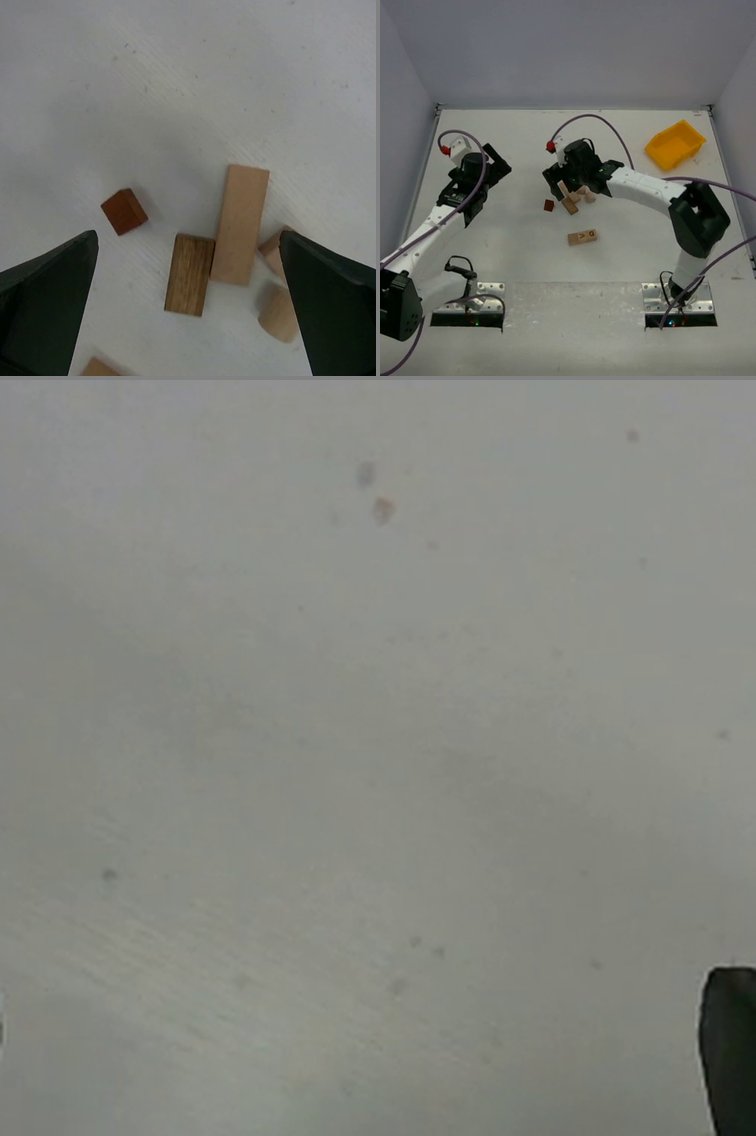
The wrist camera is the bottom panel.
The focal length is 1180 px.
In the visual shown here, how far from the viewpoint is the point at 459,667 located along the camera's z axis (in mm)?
353

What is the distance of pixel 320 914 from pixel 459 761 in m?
0.063

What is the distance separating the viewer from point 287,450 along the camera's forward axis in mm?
342

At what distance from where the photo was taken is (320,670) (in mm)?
334

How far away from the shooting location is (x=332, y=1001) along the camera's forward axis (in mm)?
318

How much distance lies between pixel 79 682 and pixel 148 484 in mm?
59

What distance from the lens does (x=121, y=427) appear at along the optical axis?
32.3cm

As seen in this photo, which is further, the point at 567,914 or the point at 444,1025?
the point at 567,914

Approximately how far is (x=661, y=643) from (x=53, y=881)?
20.7cm

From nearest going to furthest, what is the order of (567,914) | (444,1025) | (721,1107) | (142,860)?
(721,1107) < (142,860) < (444,1025) < (567,914)

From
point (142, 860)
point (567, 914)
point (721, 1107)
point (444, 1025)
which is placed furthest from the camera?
point (567, 914)

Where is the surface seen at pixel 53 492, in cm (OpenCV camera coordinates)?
(-8.4, -6.8, 31.3)

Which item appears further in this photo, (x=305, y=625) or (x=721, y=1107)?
(x=305, y=625)

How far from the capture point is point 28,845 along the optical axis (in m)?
0.293

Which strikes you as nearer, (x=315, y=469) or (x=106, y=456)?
(x=106, y=456)

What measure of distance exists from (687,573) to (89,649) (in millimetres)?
200

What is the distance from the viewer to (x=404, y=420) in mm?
360

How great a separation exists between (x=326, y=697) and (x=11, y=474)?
0.329ft

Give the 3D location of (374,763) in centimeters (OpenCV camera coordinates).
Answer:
(-0.1, 0.2, 33.6)

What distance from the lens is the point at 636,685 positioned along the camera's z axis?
0.378 meters

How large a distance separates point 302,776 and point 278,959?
51mm

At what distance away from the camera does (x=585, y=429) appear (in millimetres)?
387

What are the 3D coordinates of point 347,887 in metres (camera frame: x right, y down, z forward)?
(-0.008, 0.036, 0.325)
